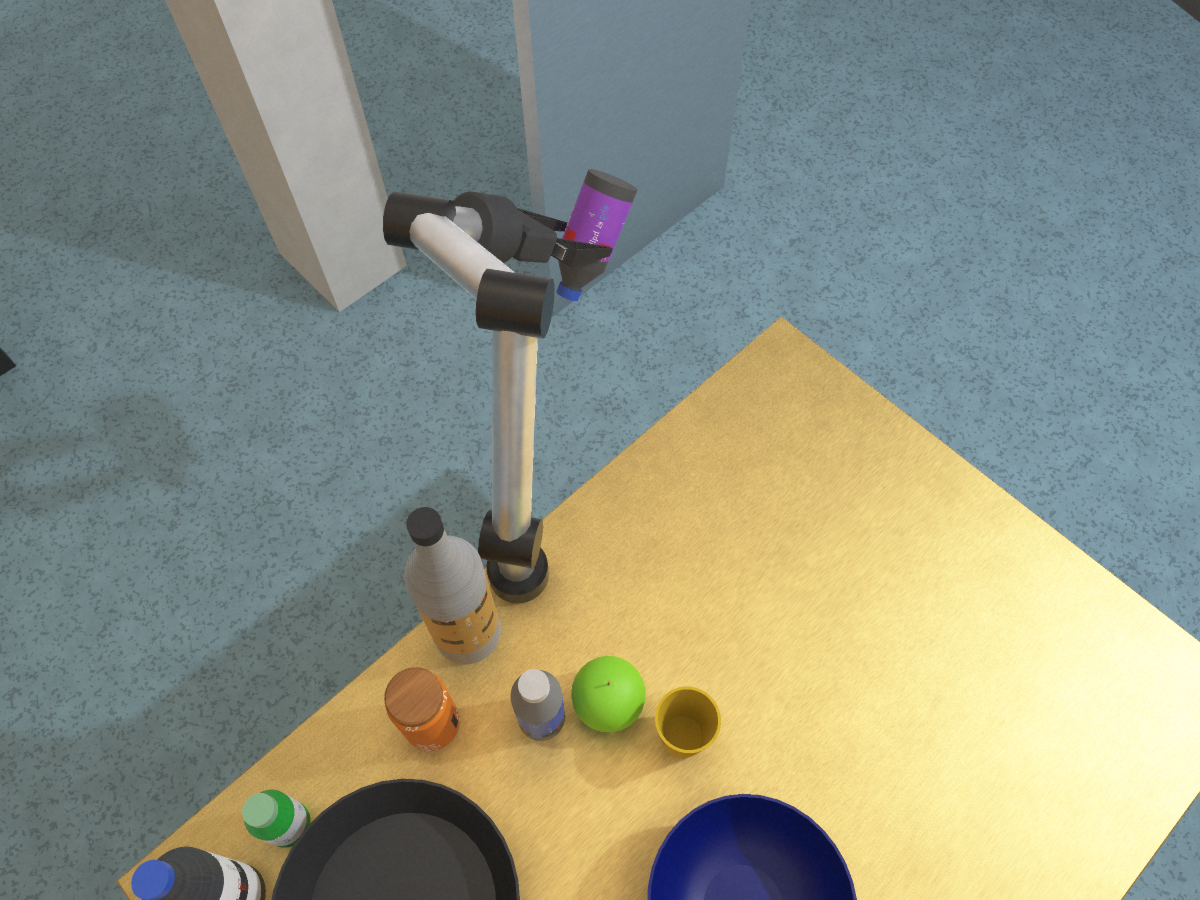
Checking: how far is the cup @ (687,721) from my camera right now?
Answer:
105.1cm
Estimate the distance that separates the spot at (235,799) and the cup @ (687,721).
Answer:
48.4cm
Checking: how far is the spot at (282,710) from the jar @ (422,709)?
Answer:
83.3cm
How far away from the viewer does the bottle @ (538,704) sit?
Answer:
95.2cm
